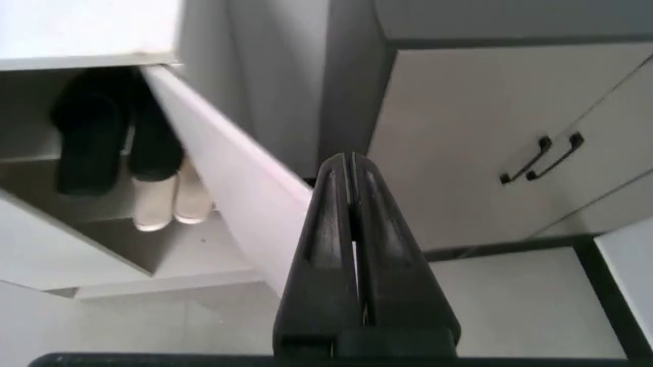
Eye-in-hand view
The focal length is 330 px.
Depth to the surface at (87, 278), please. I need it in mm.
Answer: About 789 mm.
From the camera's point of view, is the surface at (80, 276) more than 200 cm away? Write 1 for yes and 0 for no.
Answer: 0
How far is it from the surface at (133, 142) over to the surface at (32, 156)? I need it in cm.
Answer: Just about 18.7 cm.
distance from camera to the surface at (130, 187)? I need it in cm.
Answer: 72.0 cm, roughly.
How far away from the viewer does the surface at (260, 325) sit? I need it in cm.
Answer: 94.7 cm or so.
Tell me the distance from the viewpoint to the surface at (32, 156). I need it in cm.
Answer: 52.2 cm or so.
